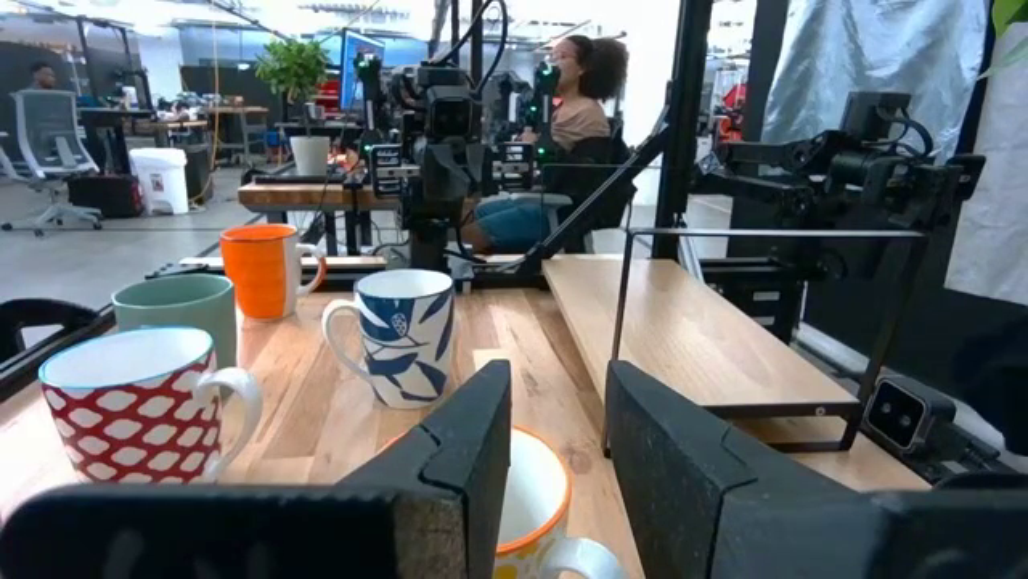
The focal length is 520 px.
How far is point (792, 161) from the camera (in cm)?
88.9
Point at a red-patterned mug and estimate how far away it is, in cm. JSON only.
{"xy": [130, 385], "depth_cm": 27.3}
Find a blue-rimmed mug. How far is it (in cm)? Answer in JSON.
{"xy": [402, 304], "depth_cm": 41.3}
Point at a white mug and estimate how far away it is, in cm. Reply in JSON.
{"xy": [537, 549], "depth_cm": 18.3}
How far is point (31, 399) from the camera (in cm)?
44.1
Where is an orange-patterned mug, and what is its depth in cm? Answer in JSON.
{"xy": [262, 251], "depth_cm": 59.9}
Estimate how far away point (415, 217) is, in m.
0.722
